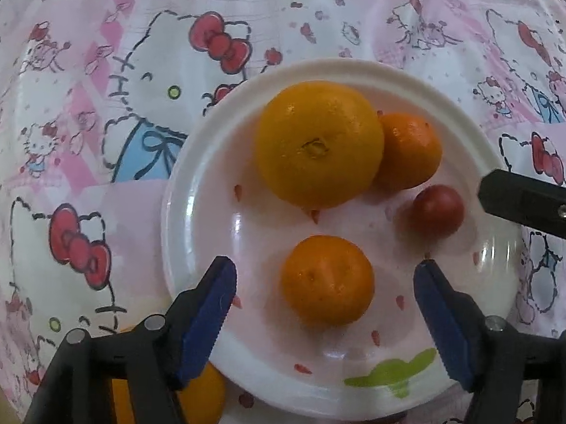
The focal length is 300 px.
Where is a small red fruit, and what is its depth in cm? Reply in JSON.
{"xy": [436, 203], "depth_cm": 15.6}
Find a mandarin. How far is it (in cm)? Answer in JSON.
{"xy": [327, 279], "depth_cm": 12.6}
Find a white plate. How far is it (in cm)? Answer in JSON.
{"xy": [194, 184], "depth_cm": 13.9}
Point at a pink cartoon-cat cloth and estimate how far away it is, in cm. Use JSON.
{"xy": [128, 20], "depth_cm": 16.3}
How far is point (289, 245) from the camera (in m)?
0.159
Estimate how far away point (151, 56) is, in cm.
16.2
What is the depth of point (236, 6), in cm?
18.8
